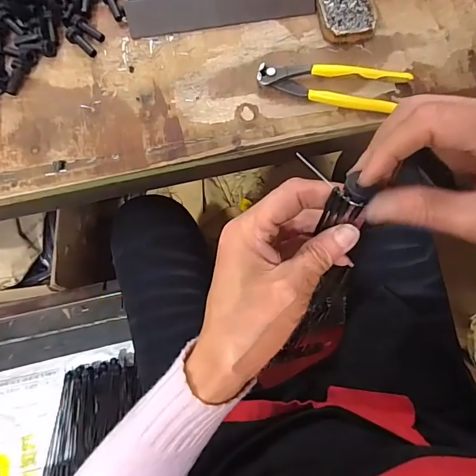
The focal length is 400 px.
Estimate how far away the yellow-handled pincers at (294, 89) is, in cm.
43.9
